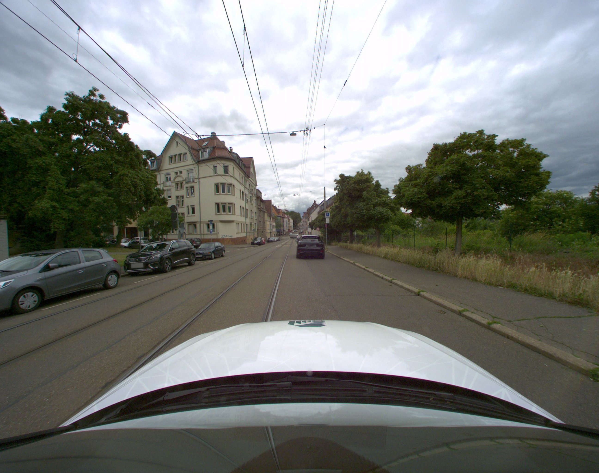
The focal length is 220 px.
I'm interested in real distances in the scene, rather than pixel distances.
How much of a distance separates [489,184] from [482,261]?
259cm

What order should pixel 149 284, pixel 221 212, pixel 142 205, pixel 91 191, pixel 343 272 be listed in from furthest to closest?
pixel 221 212, pixel 142 205, pixel 91 191, pixel 343 272, pixel 149 284

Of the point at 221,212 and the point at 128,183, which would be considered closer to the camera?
the point at 128,183

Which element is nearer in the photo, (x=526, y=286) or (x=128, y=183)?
(x=526, y=286)

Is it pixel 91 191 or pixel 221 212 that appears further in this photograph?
pixel 221 212

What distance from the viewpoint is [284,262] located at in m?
13.3

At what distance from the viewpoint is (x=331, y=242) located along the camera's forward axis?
3412cm

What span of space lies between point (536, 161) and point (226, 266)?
1326 centimetres

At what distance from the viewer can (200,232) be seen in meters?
39.4

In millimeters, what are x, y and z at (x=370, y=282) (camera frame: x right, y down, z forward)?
(2222, 1565, 7455)

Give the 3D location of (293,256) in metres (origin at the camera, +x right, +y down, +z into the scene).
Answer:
(-0.74, 1.62, 17.01)

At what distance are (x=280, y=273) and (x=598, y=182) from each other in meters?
14.9

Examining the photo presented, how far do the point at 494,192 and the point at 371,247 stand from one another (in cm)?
1066

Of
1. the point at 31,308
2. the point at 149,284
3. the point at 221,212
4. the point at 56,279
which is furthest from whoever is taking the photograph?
the point at 221,212

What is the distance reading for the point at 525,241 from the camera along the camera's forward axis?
9.79 meters

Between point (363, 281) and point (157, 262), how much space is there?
374 inches

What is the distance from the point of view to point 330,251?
70.9ft

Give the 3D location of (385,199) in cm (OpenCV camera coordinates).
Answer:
(570, -246, 1567)

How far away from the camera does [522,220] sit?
52.2 feet

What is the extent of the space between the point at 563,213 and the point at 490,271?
14.6 meters

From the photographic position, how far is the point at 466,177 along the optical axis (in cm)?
759

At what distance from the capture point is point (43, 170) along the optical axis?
9.92m

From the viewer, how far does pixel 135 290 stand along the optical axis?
261 inches
